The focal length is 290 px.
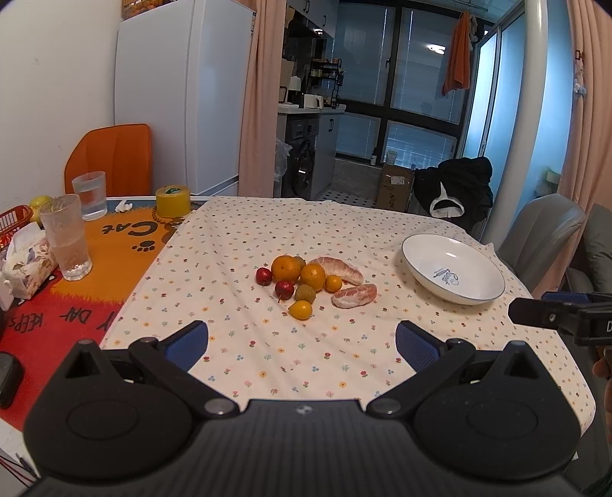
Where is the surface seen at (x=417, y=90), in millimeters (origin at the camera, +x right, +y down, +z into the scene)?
(1142, -1668, 2345)

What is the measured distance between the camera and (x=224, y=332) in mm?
321

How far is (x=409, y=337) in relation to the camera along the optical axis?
11.9cm

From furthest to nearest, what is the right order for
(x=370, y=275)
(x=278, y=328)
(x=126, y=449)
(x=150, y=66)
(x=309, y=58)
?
1. (x=309, y=58)
2. (x=150, y=66)
3. (x=370, y=275)
4. (x=278, y=328)
5. (x=126, y=449)

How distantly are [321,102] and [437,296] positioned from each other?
2026 millimetres

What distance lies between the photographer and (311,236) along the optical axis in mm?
552

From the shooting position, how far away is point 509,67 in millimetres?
1183

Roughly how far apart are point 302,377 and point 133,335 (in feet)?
0.67

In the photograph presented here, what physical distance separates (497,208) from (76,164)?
202.7cm

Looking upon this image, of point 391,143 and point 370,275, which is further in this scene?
point 391,143

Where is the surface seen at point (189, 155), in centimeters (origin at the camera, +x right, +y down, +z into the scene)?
(-44.4, -39.2, 99.6)

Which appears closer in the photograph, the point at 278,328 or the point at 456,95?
the point at 278,328

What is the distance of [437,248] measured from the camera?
1.721 ft

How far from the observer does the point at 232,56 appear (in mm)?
963

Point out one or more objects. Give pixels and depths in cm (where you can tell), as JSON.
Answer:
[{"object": "yellow tape roll", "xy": [173, 200], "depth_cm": 55.2}, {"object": "brownish-green fruit", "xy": [305, 293], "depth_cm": 37.5}, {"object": "tissue pack", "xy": [27, 264]}, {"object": "flowered tablecloth", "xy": [268, 356], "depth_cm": 29.7}, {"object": "orange mat", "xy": [103, 268], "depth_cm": 39.2}]

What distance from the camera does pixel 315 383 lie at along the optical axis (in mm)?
279

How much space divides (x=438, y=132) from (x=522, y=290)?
2.58 metres

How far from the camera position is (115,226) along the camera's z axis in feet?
1.69
